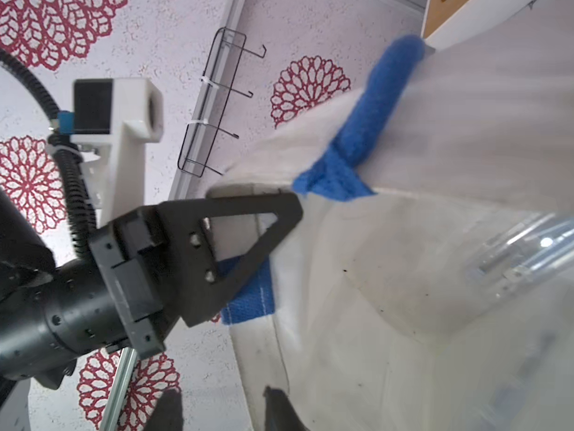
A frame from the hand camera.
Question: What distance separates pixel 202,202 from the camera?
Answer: 178 mm.

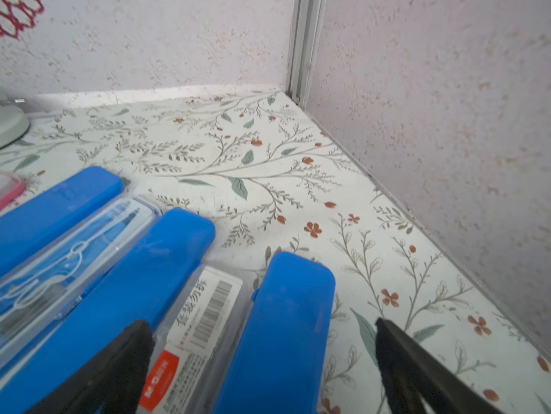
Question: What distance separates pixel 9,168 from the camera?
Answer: 250 mm.

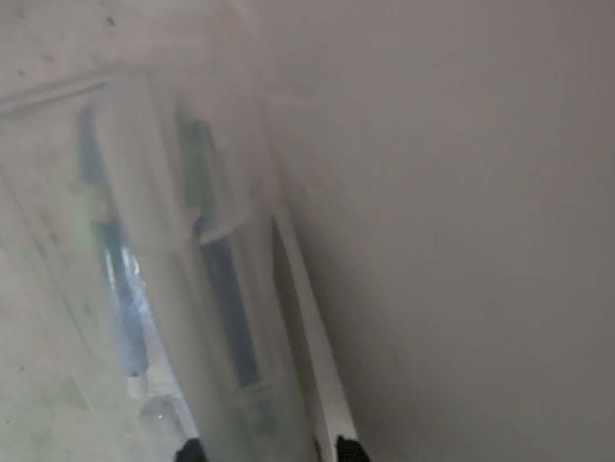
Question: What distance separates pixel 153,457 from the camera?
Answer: 140 mm.

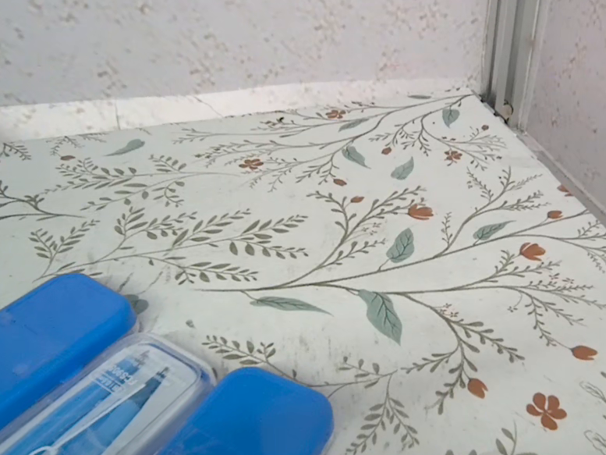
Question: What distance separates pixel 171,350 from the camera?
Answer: 249 mm.

